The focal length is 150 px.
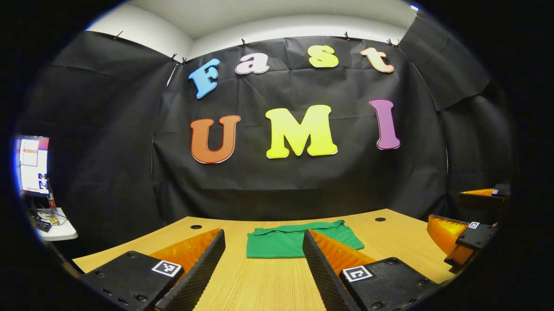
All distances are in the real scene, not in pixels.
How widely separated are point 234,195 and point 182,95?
816 mm

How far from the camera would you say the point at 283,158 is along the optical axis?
71.0 cm

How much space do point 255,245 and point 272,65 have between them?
1.035m

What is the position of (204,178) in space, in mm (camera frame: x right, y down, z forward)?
(-381, 135, 718)

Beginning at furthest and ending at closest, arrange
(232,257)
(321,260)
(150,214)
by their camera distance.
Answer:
(150,214) → (232,257) → (321,260)

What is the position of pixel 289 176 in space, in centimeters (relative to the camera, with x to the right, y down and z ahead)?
(6.1, 11.3, 69.3)

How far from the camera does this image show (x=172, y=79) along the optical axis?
814 millimetres

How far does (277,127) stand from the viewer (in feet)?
2.387

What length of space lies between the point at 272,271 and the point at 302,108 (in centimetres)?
77.2

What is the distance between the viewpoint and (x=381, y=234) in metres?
0.375

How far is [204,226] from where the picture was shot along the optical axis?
1.825 feet

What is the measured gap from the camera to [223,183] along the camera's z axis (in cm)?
71.3

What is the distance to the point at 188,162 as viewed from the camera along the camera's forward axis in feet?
2.384

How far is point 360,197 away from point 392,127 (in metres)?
0.463

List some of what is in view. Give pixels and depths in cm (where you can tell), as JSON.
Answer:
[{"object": "wooden table", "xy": [262, 293]}, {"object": "green shirt", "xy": [281, 241], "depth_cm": 44.6}]

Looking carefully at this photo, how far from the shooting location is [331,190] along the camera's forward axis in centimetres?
67.0

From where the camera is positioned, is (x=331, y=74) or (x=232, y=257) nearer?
(x=232, y=257)

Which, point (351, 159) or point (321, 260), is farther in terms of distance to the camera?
point (351, 159)
